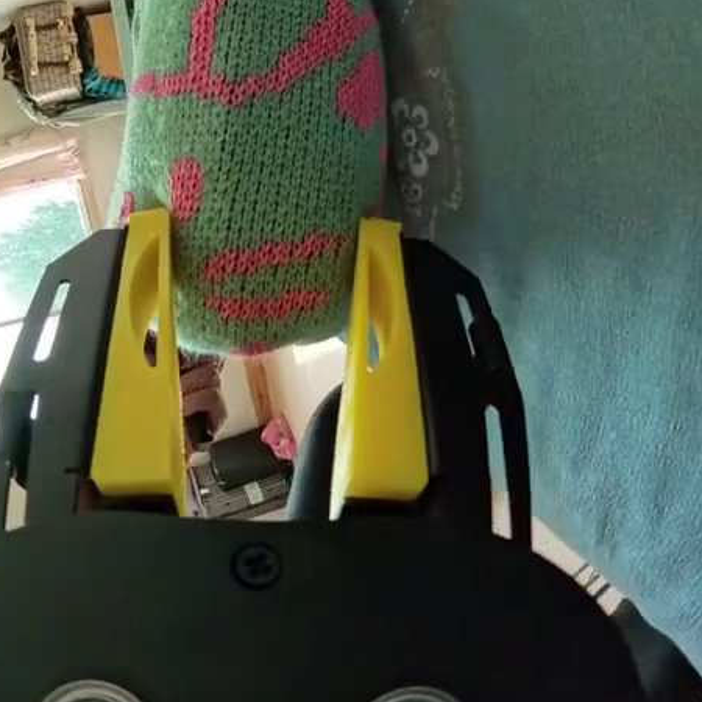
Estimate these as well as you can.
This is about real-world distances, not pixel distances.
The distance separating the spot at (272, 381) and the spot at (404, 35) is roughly 3901 mm.
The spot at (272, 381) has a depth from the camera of 3990 mm.
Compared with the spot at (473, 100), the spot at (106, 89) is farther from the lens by 1889 mm.
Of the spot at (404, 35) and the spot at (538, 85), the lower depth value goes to the spot at (538, 85).
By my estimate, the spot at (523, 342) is 205 mm from the camera.
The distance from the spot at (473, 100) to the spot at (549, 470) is 178 mm.
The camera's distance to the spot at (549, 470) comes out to 211 mm.
